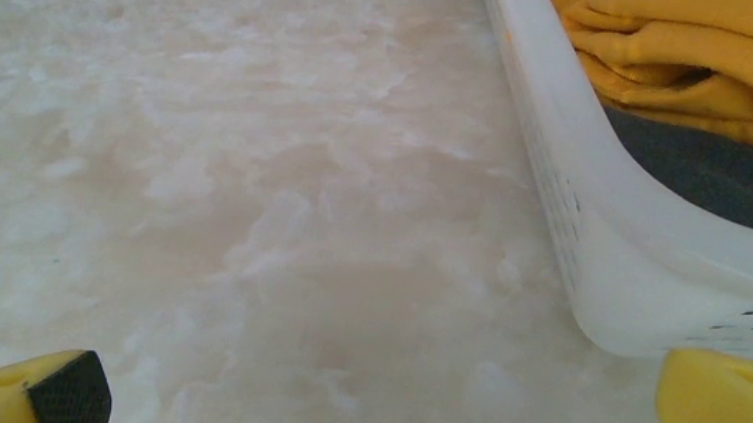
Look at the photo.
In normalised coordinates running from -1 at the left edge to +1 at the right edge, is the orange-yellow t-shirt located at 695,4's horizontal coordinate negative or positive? positive
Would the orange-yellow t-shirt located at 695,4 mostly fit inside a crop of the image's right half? yes
